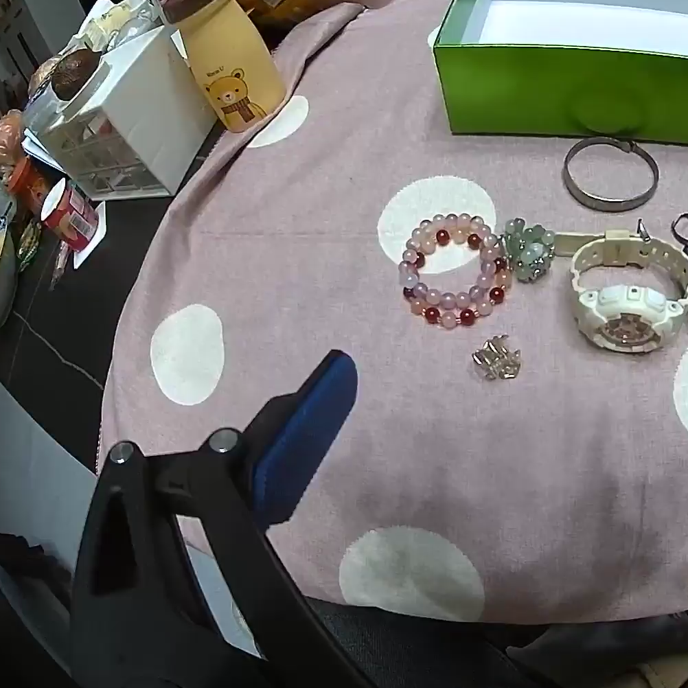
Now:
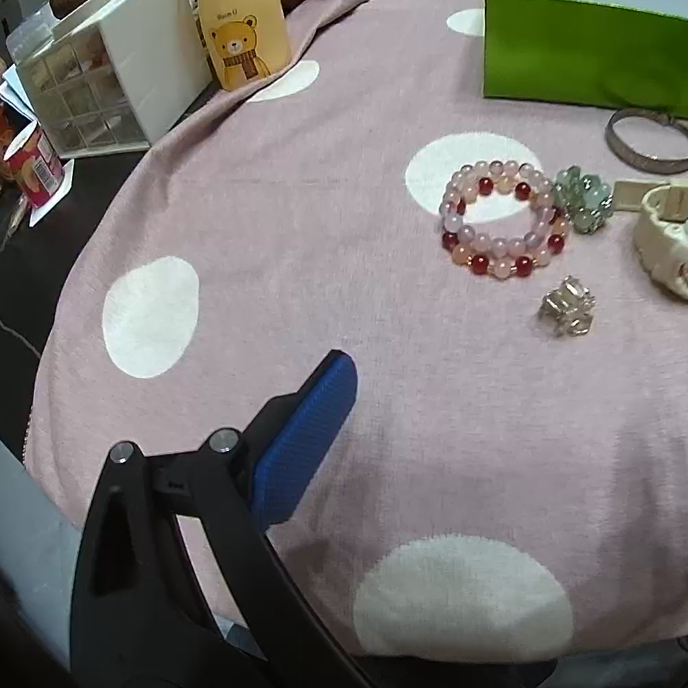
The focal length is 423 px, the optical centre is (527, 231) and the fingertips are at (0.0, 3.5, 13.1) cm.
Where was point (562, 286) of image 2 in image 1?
[489, 345]
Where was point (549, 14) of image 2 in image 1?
[506, 59]
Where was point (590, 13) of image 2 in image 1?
[548, 55]
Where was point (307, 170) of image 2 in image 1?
[298, 222]
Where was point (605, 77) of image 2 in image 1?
[568, 109]
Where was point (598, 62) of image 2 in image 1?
[561, 97]
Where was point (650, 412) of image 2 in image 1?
[561, 448]
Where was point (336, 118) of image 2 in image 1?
[322, 165]
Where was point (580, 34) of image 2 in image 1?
[540, 75]
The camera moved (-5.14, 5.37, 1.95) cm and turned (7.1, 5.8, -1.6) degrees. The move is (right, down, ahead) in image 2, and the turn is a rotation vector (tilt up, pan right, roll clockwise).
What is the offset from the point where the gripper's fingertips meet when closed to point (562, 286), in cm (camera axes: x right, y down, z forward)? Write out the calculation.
In image 1: (489, 345)
Lens distortion: small
Without the rotation = (489, 345) rotated by (-7.1, -5.8, 1.6) degrees = (438, 404)
Shift in x = 438 - 562 = -124 px
Pixels from centre = 438 - 527 = -89 px
Depth = (focal length * move right - pixels from centre * move ahead) / shift = (423 * (-5.14) - (-89) * 1.95) / (-124) = (-2174.22 - (-173.55)) / (-124) = -2000.67 / (-124) = 16.1 cm
Right of the camera = (x - centre x) * depth / focal length = (562 - 527) * 16.1 / 423 = 1.3 cm
Down from the camera = (y - centre y) * depth / focal length = (286 - 231) * 16.1 / 423 = 2.1 cm
From the fingertips = (right, down, depth) - fingertips = (1.3, 2.1, 16.1) - (0.0, 3.5, 13.1) = (1.3, -1.4, 3.0) cm
Would the fingertips close on that exact spot? no
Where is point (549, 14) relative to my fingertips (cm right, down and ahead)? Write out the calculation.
In image 1: (506, 59)
Lens distortion: too large to triangulate
Depth by eye ≈ 21.9 cm
Right of the camera ≈ 1.3 cm
Down from the camera ≈ -12.5 cm
From the fingertips = (right, down, depth) - fingertips = (1.3, -12.5, 21.9) - (0.0, 3.5, 13.1) = (1.3, -16.0, 8.8) cm
Would the fingertips close on that exact spot? no
